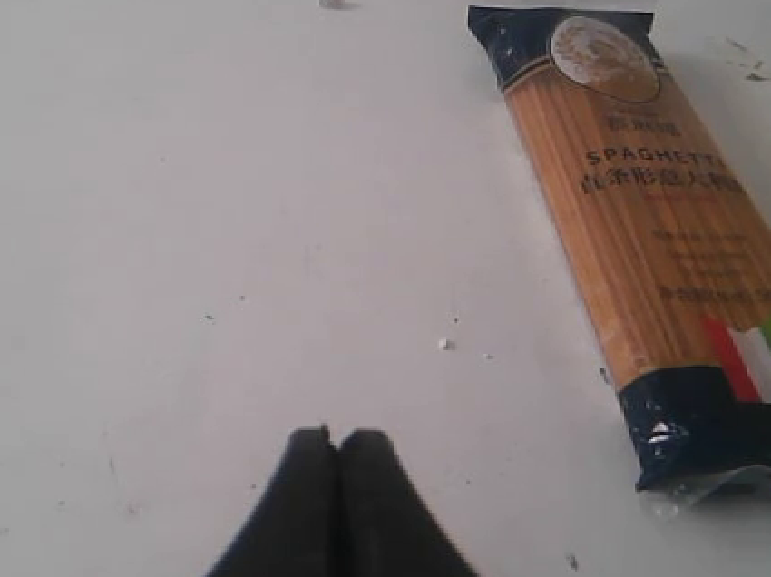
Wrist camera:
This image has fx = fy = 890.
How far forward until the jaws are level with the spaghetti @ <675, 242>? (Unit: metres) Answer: 0.237 metres from the fingertips.
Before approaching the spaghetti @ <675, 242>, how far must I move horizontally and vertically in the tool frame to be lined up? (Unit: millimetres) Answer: The gripper should go 138 millimetres to the right and 49 millimetres down.
